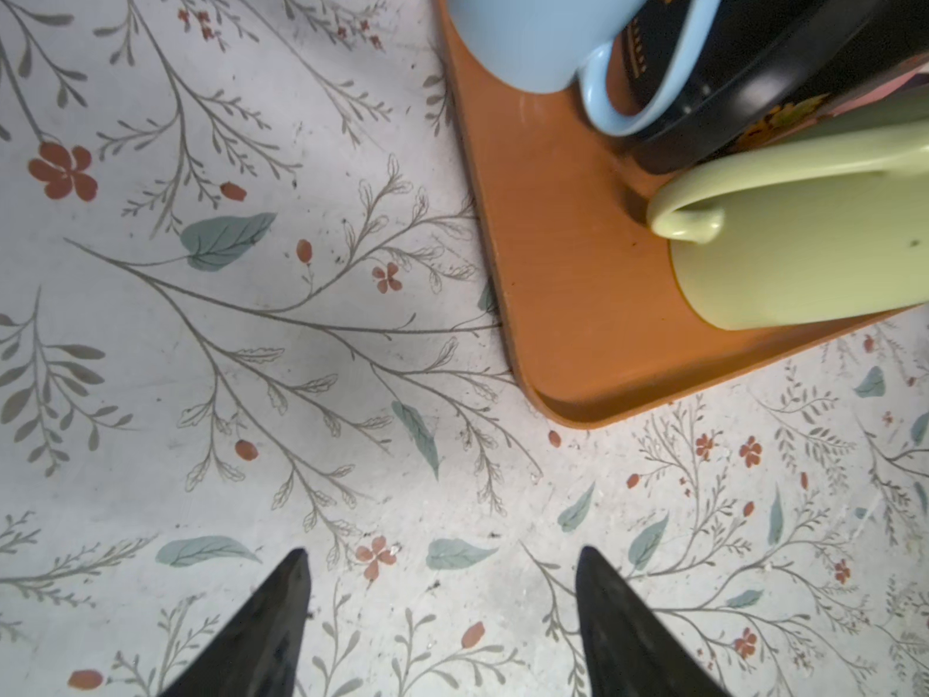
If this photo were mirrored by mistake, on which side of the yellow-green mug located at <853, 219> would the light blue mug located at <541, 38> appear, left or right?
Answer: Right.
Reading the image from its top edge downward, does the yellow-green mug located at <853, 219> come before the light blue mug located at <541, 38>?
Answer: No.
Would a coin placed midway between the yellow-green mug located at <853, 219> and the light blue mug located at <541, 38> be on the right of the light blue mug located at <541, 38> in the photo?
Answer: Yes.
